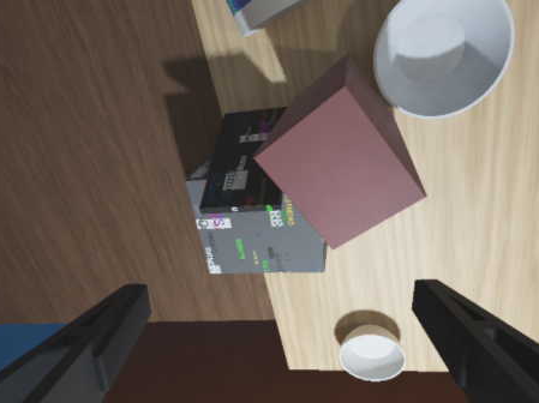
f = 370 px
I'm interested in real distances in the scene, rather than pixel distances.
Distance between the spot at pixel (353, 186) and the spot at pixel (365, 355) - 0.348 m
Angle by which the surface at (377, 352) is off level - 2 deg
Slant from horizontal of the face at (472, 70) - 65 deg
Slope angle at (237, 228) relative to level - 0 deg
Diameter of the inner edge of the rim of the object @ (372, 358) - 0.074 m
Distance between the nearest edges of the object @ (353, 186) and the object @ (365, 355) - 0.207 m
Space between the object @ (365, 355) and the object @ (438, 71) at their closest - 0.253 m
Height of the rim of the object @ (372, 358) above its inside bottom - 0.025 m
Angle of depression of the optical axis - 62 deg
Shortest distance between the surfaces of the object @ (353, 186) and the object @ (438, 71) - 0.005 m
